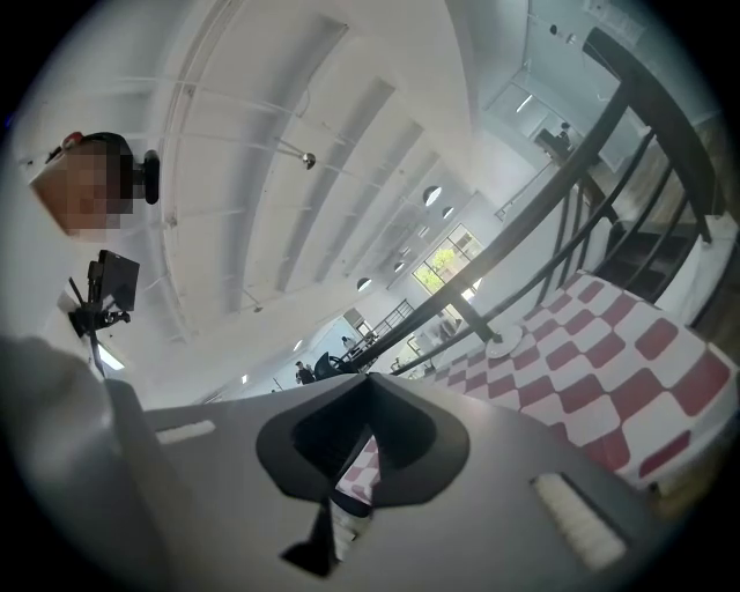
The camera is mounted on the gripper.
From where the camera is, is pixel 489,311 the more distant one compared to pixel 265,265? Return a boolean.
false
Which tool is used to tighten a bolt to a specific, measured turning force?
A torque wrench
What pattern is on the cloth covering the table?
Red and white checks
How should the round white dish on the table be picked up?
Gently, by its rim
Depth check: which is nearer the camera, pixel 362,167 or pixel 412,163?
pixel 362,167
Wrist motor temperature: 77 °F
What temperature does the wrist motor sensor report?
77 °F
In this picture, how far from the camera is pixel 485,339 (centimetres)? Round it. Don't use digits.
seventy-nine centimetres
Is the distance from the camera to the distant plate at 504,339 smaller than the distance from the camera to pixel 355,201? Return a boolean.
true
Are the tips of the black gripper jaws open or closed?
Closed, tips together
